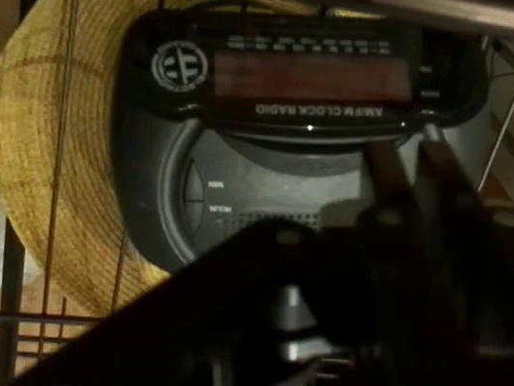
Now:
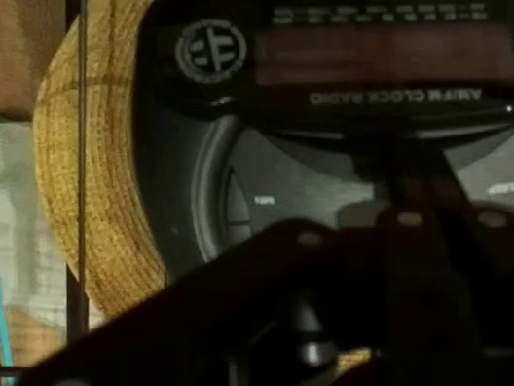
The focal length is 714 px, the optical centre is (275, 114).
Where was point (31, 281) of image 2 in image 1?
out of view
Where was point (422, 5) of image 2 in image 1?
[342, 40]
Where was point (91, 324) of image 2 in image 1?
[29, 283]
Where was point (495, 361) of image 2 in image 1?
on the gripper
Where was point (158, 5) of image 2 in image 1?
[137, 24]
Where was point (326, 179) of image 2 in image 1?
[264, 171]
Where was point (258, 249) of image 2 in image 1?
on the gripper
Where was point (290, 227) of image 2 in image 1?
on the gripper
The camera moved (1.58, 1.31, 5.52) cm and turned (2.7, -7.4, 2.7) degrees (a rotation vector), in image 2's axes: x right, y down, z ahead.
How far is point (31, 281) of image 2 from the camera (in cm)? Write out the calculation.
Same point in image 1: out of view, so can't triangulate
Depth ~ 60.6 cm
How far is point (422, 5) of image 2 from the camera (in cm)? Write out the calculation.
Same point in image 1: (342, 40)
Lens distortion: small
Without the rotation = (342, 40) rotated by (-2.7, 7.4, -2.7) degrees = (433, 67)
Disparity in y = 67 - 5 = 62 px
Pixels from centre = 67 - 114 = -47 px
Depth = (focal length * move down - pixels from centre * move ahead) / disparity = (714 * 1.31 - (-47) * 5.52) / 62 = (935.34 - (-259.44)) / 62 = 1194.78 / 62 = 19.3 cm
